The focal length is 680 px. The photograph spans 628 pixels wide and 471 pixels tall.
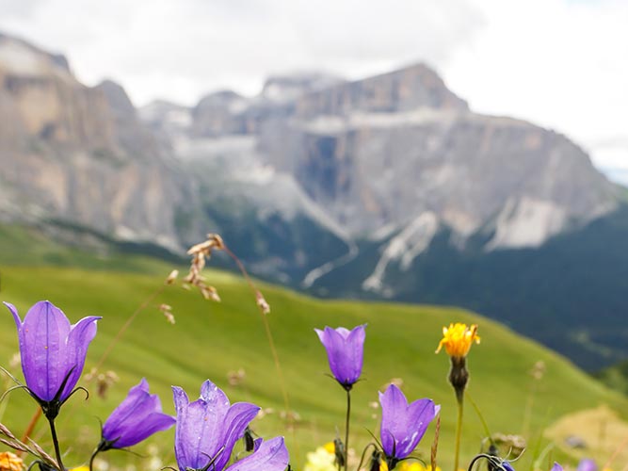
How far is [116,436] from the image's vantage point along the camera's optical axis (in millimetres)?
1464

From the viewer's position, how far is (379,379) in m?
52.6

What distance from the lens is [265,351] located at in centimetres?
6152

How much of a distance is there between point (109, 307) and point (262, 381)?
21.5 m

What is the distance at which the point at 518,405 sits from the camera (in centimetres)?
5845

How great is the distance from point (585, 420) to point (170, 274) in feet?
205

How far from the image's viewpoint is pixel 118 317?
2383 inches

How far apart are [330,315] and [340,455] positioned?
7316 centimetres

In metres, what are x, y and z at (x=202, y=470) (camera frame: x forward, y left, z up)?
(1.35, 0.22, -0.46)

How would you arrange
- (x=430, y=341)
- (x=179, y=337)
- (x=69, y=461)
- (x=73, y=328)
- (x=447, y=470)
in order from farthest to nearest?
(x=430, y=341)
(x=179, y=337)
(x=447, y=470)
(x=69, y=461)
(x=73, y=328)

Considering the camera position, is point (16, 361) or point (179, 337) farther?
point (179, 337)

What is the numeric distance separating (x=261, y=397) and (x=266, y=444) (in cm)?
4105

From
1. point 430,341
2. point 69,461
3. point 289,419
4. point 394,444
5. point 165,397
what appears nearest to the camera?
point 394,444

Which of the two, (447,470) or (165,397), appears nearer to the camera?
(447,470)

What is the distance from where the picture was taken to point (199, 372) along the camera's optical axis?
5014 cm

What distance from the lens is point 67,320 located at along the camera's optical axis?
144 cm

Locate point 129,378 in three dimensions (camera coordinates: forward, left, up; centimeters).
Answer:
(3607, 953, -742)

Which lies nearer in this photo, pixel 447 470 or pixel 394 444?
pixel 394 444

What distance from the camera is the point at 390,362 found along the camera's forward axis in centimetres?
6328

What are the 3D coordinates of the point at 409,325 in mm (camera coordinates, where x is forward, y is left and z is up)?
(75932, -10705, -10094)

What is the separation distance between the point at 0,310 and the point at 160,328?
40.5 feet

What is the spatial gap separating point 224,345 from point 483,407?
74.5 feet

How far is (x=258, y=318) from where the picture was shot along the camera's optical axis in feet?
225
